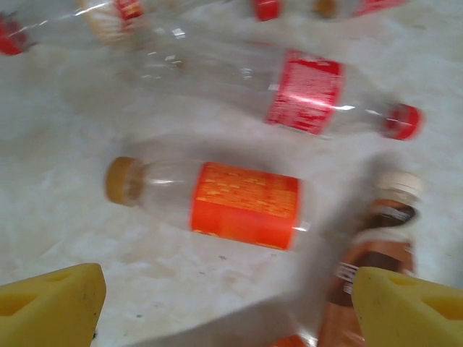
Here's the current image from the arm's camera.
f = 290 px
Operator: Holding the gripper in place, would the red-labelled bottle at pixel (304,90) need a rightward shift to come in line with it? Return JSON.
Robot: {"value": false}
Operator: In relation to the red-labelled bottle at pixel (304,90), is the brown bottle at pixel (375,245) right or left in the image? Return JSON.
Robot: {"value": "right"}
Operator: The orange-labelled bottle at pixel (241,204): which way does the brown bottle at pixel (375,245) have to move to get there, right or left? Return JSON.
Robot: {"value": "left"}
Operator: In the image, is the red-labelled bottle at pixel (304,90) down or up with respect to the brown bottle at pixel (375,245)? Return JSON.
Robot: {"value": "up"}
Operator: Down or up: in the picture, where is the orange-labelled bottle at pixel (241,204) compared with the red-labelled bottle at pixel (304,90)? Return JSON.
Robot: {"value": "down"}
